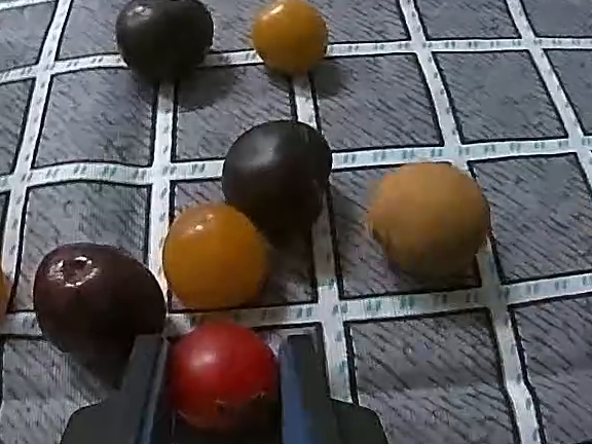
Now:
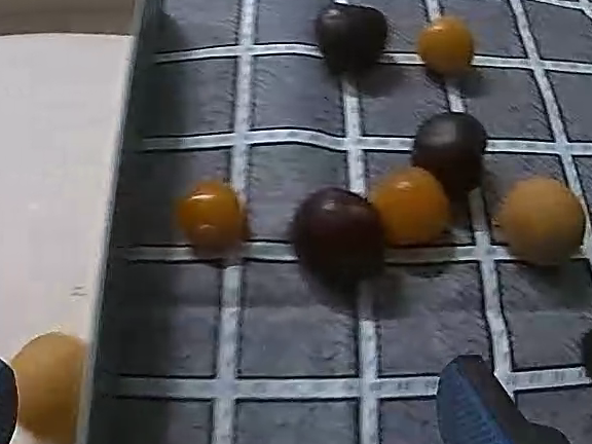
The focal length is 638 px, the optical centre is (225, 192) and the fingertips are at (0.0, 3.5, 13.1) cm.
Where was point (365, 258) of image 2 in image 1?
[131, 335]
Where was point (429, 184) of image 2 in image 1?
[236, 224]
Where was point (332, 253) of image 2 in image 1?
[76, 330]
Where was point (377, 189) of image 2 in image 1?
[171, 234]
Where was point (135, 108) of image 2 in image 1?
out of view
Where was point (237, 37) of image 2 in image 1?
[39, 55]
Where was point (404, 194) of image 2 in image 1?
[195, 241]
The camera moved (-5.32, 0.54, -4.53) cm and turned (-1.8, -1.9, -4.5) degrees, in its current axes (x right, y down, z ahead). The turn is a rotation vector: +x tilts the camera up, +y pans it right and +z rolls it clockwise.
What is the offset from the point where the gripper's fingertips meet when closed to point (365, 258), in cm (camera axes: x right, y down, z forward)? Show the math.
Same point in image 1: (131, 335)
Lens distortion: small
Without the rotation = (131, 335) rotated by (1.8, 1.9, 4.5) degrees = (143, 307)
Disparity in x = 143 - 365 = -222 px
Pixels from centre = 143 - 225 = -82 px
Depth = (focal length · move right - pixels from centre · move ahead) / disparity = (638 · (-5.32) - (-82) · (-4.53)) / (-222) = (-3394.16 - 371.46) / (-222) = -3765.62 / (-222) = 17.0 cm
Right of the camera = (x - centre x) · depth / focal length = (365 - 225) · 17.0 / 638 = 3.7 cm
Down from the camera = (y - centre y) · depth / focal length = (258 - 192) · 17.0 / 638 = 1.8 cm
From the fingertips = (right, down, depth) - fingertips = (3.7, 1.8, 17.0) - (0.0, 3.5, 13.1) = (3.7, -1.7, 3.9) cm
Between the fingers? no
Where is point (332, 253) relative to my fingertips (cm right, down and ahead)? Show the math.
Same point in image 1: (76, 330)
Lens distortion: small
Without the rotation = (76, 330) rotated by (1.8, 1.9, 4.5) degrees = (90, 297)
Disparity in x = 90 - 332 = -242 px
Pixels from centre = 90 - 225 = -135 px
Depth = (focal length · move right - pixels from centre · move ahead) / disparity = (638 · (-5.32) - (-135) · (-4.53)) / (-242) = (-3394.16 - 611.55) / (-242) = -4005.71 / (-242) = 16.6 cm
Right of the camera = (x - centre x) · depth / focal length = (332 - 225) · 16.6 / 638 = 2.8 cm
Down from the camera = (y - centre y) · depth / focal length = (253 - 192) · 16.6 / 638 = 1.6 cm
From the fingertips = (right, down, depth) - fingertips = (2.8, 1.6, 16.6) - (0.0, 3.5, 13.1) = (2.8, -1.9, 3.5) cm
Between the fingers? no
